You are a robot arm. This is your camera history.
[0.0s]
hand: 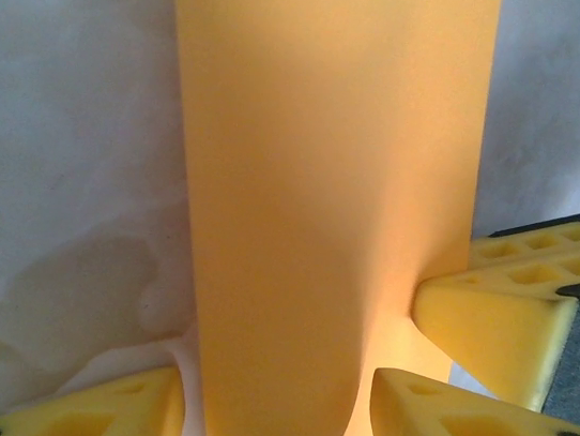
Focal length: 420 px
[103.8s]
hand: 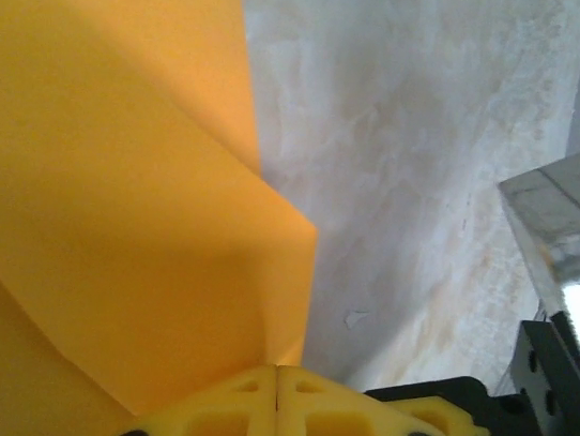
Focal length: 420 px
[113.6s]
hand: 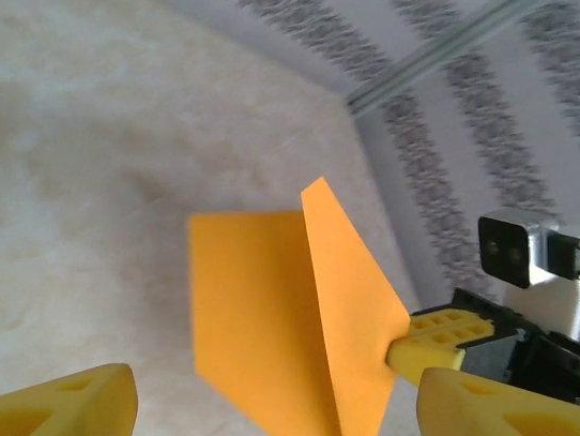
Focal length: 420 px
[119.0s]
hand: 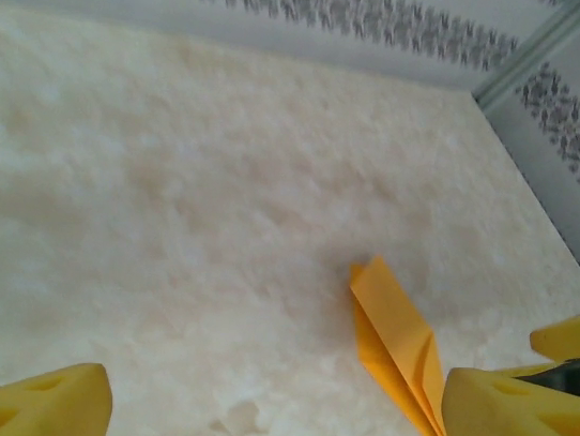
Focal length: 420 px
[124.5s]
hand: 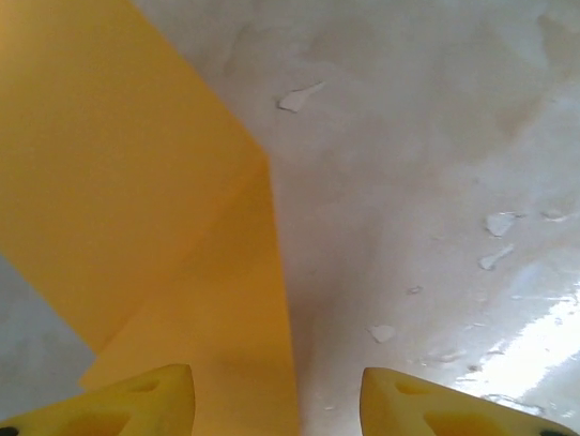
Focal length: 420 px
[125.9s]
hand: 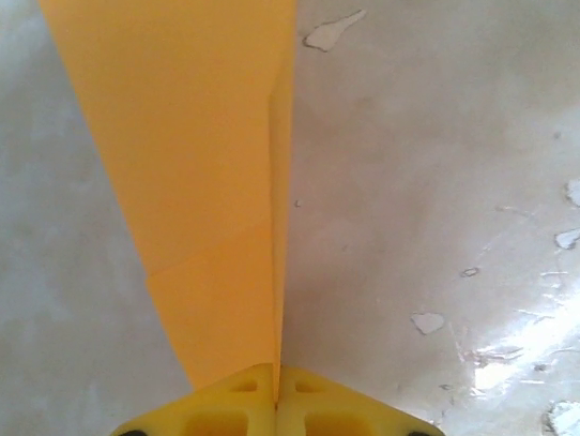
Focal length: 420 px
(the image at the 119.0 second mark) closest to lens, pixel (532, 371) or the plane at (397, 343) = Pixel (532, 371).
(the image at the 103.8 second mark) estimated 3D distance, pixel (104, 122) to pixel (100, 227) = 2 cm.
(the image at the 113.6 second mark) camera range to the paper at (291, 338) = 24 cm.
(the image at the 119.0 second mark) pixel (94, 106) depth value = 39 cm.
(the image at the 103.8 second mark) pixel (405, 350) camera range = 20 cm.
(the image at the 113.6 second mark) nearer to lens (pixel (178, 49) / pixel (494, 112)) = Pixel (178, 49).
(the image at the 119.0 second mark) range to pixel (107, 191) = 35 cm.
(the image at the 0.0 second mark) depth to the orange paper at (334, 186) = 10 cm.
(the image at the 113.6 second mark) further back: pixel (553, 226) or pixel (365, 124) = Pixel (365, 124).
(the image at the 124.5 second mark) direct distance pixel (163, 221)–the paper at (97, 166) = 3 cm.
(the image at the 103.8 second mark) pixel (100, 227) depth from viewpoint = 7 cm.
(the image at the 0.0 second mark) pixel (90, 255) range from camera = 7 cm.
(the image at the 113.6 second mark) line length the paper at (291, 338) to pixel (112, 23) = 37 cm.
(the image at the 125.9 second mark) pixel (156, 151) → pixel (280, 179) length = 4 cm.
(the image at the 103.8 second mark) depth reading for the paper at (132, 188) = 8 cm.
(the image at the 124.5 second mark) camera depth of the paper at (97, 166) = 15 cm.
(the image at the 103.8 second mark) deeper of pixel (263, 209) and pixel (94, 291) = Pixel (263, 209).
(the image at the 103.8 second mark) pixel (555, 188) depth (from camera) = 9 cm.
